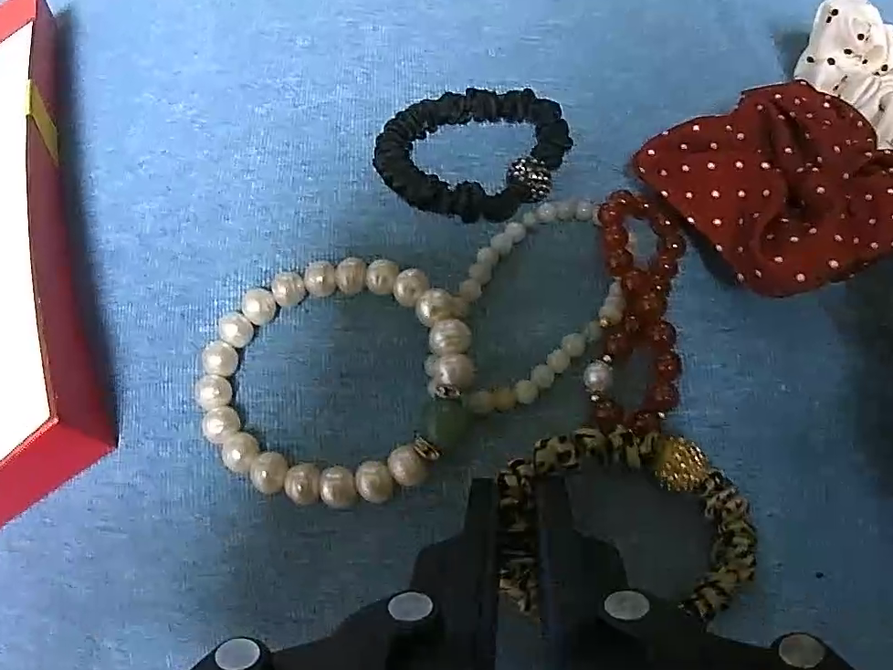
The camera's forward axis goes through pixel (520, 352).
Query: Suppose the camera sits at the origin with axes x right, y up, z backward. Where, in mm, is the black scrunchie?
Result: (-27, 46, -155)
